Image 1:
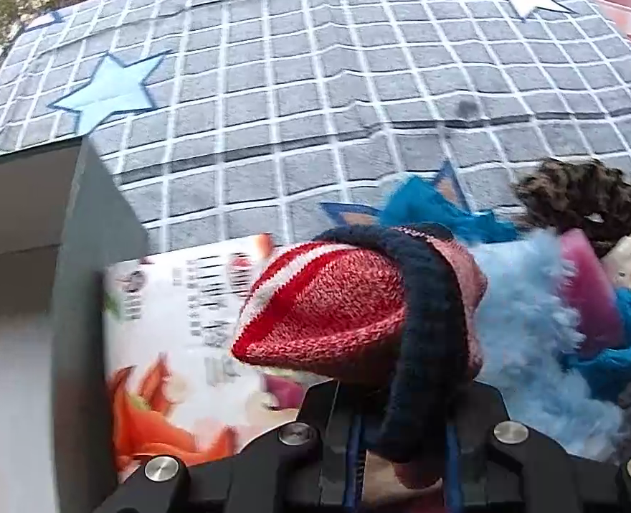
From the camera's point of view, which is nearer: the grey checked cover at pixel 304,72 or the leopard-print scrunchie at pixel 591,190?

The leopard-print scrunchie

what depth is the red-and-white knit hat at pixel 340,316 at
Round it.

9 cm

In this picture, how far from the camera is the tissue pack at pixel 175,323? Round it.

20 cm

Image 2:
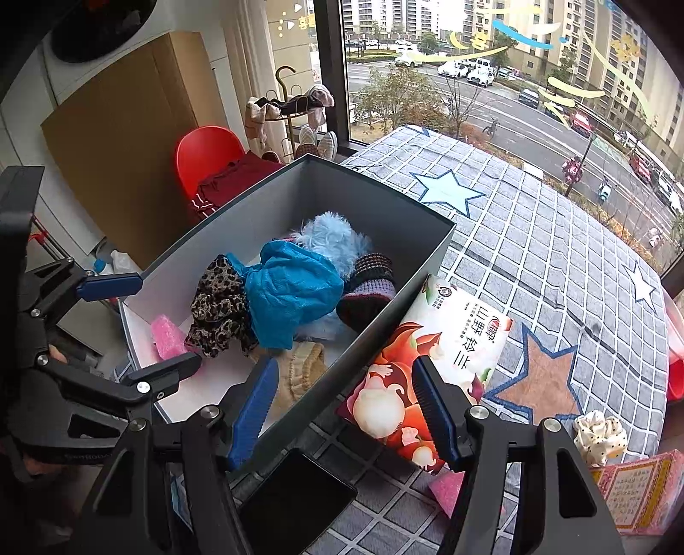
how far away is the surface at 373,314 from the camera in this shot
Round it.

24 cm

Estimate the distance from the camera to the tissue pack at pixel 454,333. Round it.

20 cm

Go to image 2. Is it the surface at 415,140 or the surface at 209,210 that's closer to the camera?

The surface at 415,140

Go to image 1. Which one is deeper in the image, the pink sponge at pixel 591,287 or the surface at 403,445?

The pink sponge at pixel 591,287

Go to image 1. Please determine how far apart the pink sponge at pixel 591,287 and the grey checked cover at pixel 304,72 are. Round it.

29 cm

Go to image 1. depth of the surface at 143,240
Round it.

28 cm

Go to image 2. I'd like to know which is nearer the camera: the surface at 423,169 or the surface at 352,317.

The surface at 352,317

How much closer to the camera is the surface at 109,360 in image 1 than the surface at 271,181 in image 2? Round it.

10 cm

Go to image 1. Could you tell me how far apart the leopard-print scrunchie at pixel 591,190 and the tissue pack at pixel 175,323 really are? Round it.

22 cm

